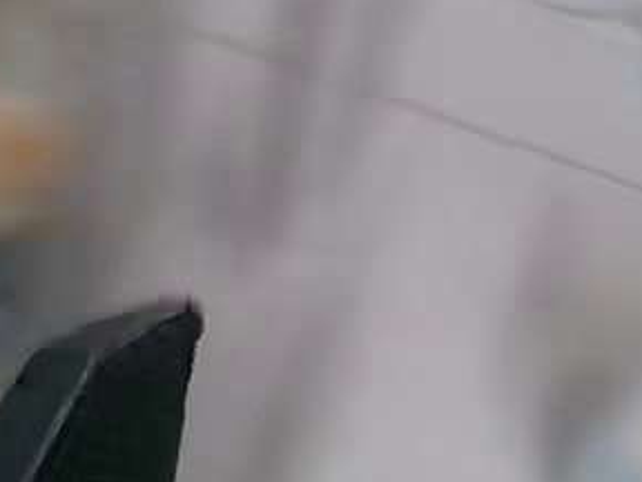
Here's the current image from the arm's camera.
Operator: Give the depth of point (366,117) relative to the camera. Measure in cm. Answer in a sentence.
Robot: The scene depth at point (366,117) is 38.3 cm.
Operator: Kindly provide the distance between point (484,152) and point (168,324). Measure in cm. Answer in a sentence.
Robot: Going straight from point (484,152) to point (168,324) covers 31.1 cm.
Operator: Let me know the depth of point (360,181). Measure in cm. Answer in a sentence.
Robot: The camera is separated from point (360,181) by 35.8 cm.
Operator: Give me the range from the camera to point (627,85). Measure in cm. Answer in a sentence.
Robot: The picture puts point (627,85) at a depth of 44.1 cm.
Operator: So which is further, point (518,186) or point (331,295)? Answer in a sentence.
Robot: When point (518,186) and point (331,295) are compared by camera distance, the farther is point (518,186).
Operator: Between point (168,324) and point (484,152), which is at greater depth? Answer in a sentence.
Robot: Between point (168,324) and point (484,152), the greater distance from the camera belongs to point (484,152).
